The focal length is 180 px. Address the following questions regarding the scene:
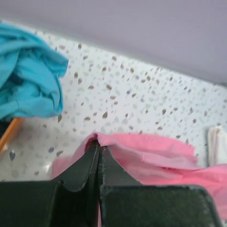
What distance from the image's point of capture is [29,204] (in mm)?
31

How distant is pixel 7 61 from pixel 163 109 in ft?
1.69

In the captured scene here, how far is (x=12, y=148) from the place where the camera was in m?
0.43

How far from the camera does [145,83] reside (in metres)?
0.68

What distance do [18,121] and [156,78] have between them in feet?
1.78

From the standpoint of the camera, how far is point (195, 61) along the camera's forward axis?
752 millimetres

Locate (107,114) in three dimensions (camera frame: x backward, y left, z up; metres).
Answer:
(-0.568, 0.018, -0.002)

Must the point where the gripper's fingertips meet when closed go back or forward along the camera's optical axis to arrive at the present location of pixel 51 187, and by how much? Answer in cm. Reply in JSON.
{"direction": "back", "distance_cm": 11.3}

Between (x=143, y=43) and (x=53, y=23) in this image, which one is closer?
(x=53, y=23)

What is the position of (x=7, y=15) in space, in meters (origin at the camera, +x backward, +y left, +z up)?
(-0.562, 0.328, 0.302)

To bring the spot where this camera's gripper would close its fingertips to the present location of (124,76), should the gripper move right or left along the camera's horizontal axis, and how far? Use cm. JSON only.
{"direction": "right", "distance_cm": 4.8}

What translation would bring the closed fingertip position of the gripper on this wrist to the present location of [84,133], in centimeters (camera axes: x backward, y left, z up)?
(-36.8, 7.0, -3.1)

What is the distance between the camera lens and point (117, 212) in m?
0.03

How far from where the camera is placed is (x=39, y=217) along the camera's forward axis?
0.099 feet

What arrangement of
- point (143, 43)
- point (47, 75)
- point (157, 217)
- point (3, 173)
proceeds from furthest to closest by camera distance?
point (143, 43) → point (3, 173) → point (47, 75) → point (157, 217)

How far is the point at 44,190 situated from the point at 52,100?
1.066 ft

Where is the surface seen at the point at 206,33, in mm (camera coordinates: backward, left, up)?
(-626, -316, 271)

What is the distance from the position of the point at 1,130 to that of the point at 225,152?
0.68 m

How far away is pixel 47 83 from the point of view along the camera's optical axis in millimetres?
332

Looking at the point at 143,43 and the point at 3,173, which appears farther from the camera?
the point at 143,43

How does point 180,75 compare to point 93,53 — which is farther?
point 180,75

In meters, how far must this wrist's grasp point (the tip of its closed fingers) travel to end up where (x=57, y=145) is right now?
0.36

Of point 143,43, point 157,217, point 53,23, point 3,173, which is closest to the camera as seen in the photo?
point 157,217

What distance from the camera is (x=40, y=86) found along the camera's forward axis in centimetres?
32.6

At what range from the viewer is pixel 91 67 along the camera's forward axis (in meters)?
0.61

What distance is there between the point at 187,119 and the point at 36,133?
0.53 m

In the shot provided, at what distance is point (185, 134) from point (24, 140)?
1.726 ft
